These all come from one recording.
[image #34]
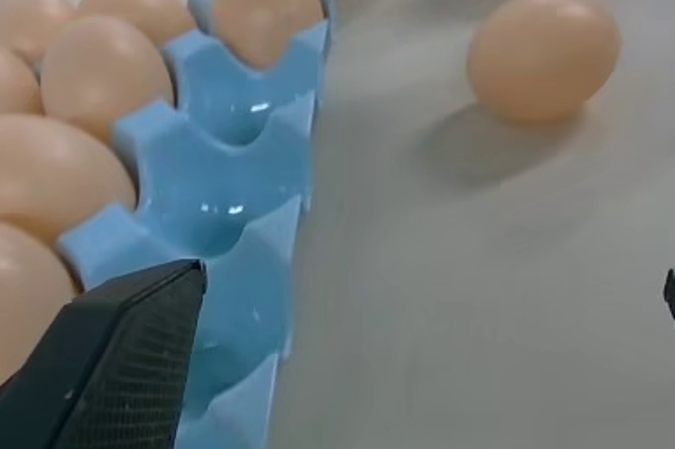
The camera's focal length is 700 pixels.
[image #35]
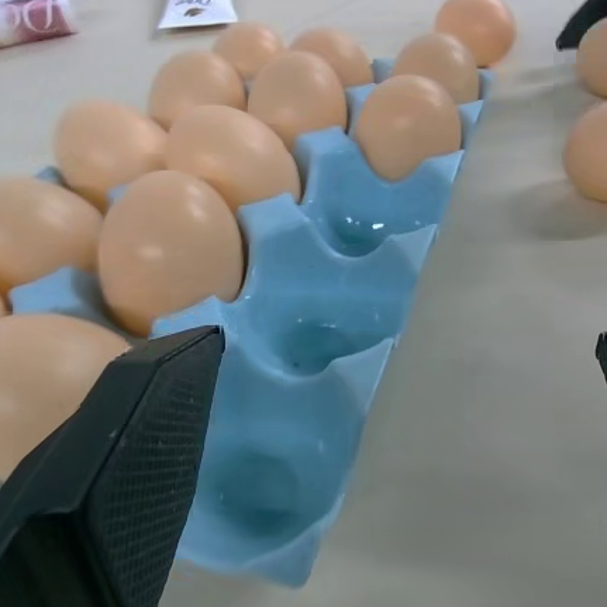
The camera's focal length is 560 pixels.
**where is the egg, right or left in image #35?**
Right

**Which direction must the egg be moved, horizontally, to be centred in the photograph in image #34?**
Left

